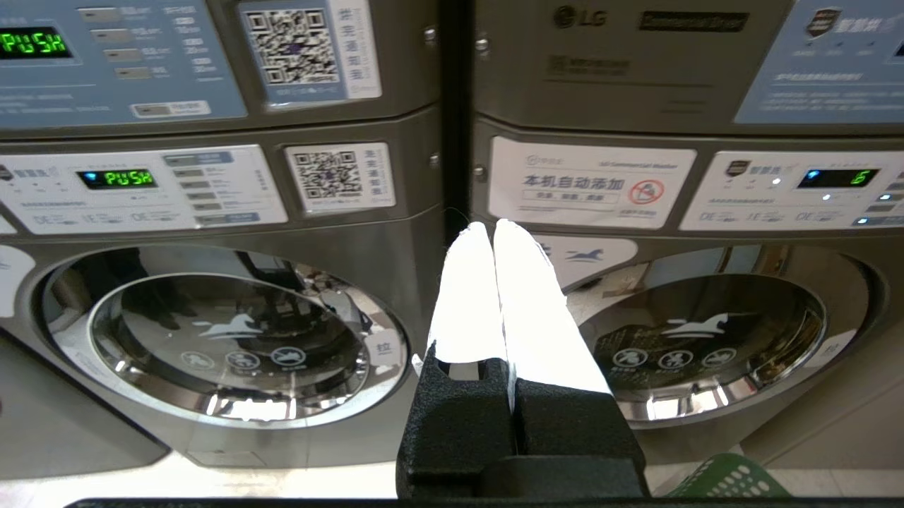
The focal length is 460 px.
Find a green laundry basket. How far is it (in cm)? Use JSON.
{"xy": [729, 477], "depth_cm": 89.5}
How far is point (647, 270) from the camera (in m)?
0.564
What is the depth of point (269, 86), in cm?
39.5
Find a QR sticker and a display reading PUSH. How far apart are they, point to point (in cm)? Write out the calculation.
QR sticker: pixel (290, 30), depth ≈ 36.2 cm
Display reading PUSH: pixel (26, 41), depth ≈ 34.7 cm
Gap across the image ≈ 19.6 cm
Depth gap = 36.2 - 34.7 = 1.5 cm
Straight-line distance = sqrt(gap across the image^2 + depth gap^2) = sqrt(19.6^2 + 1.5^2) = 19.7 cm
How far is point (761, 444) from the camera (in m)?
1.108
